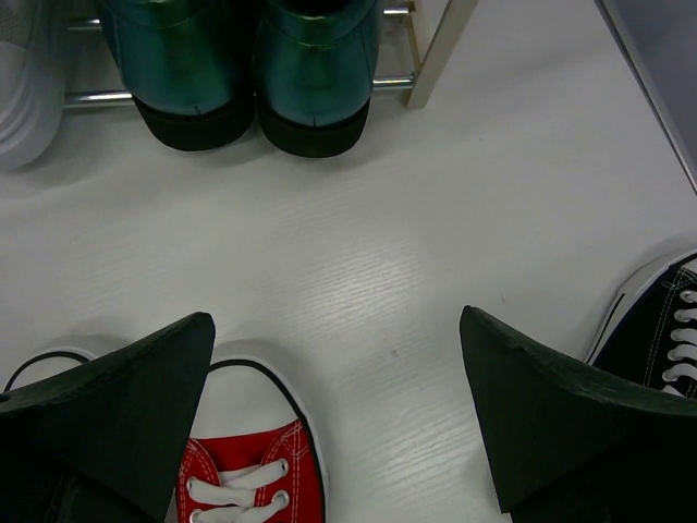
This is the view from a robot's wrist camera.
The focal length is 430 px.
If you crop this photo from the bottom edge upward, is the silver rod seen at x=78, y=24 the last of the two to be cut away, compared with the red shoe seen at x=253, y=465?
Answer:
yes
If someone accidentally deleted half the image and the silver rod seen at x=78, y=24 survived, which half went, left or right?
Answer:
right
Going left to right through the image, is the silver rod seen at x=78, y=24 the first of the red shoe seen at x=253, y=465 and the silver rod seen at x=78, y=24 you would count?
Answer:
yes
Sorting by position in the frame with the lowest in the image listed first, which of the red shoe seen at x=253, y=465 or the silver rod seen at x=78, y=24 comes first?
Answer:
the red shoe
